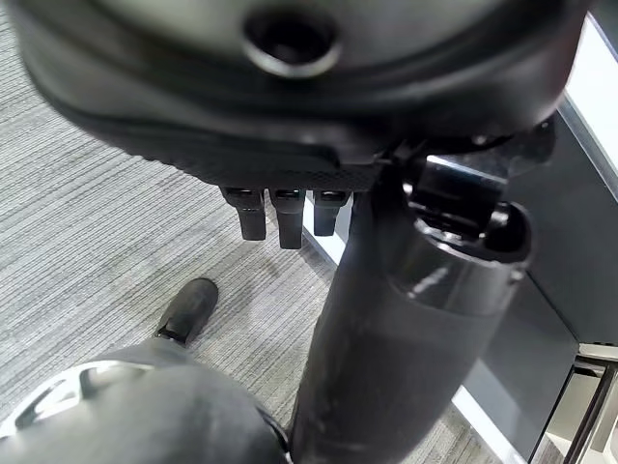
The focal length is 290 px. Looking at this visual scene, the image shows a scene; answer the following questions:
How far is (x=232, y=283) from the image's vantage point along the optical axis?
600 mm

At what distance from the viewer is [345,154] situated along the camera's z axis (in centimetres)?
6.3

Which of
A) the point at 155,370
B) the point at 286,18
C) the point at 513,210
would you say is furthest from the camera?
the point at 155,370

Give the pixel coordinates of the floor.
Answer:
(86, 233)

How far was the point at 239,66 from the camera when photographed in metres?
0.048

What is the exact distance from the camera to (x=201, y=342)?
567 mm

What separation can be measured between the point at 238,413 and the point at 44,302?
1.871 ft

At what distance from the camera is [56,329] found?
1.637ft

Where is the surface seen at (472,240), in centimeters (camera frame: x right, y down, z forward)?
(3.3, -0.1, 6.3)

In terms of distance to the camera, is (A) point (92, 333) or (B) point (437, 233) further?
(A) point (92, 333)

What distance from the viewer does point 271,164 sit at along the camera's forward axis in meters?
0.069

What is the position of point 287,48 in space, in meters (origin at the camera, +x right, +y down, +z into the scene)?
(-0.005, -0.032, 0.047)

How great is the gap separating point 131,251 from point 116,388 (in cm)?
50.6

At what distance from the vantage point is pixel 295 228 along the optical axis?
7.27 inches

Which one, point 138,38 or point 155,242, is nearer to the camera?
point 138,38

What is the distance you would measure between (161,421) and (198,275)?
0.503 meters

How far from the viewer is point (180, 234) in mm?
579
